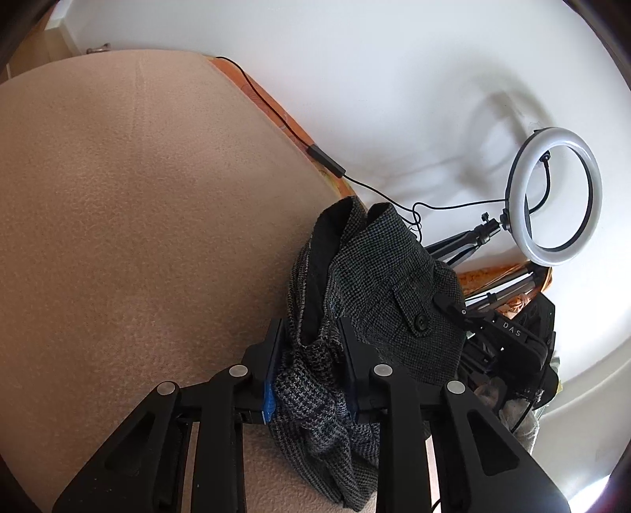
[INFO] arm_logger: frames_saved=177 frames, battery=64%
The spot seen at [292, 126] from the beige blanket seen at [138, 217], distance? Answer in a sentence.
The real-world distance between the spot seen at [292, 126] and the beige blanket seen at [138, 217] is approximately 31 centimetres.
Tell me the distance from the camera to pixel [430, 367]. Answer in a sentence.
In camera coordinates, pixel [430, 367] has a depth of 17 centimetres.
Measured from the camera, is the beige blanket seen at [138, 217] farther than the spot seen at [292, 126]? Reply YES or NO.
NO
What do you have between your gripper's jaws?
A dark grey woven garment
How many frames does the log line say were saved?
177 frames
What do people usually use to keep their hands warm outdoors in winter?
Gloves or mittens
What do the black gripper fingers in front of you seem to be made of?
Black plastic, apparently
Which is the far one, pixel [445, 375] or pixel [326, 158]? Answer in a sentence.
For pixel [445, 375] versus pixel [326, 158], the deeper object is pixel [326, 158].
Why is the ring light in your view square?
It isn't square; the ring light is round.
